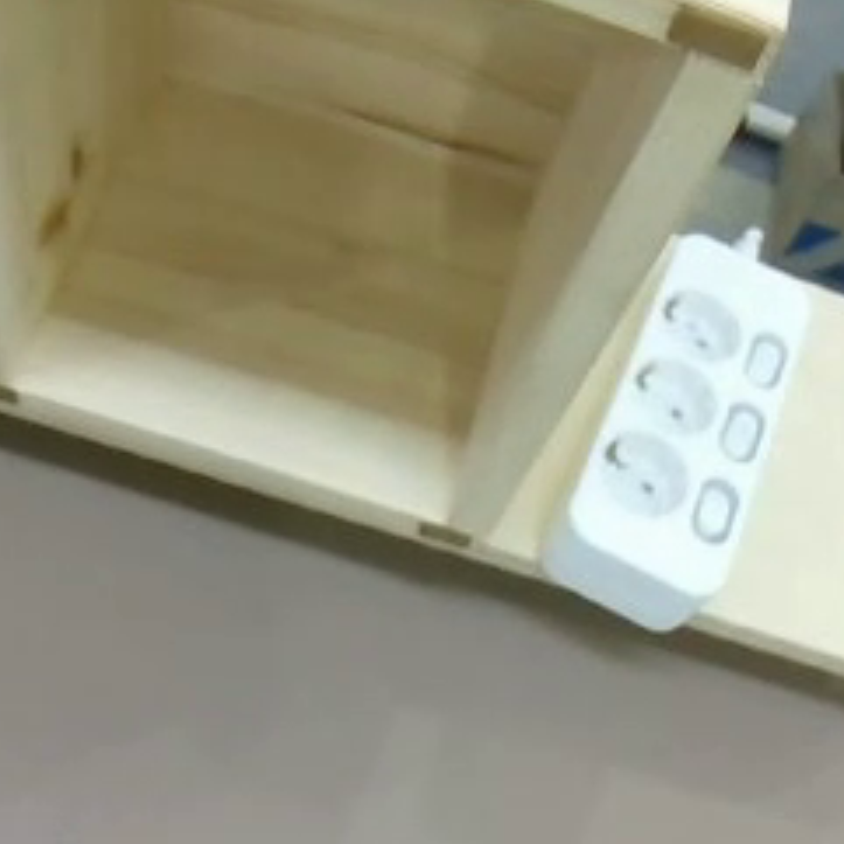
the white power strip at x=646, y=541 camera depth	48.3 cm
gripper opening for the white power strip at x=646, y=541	6.9 cm
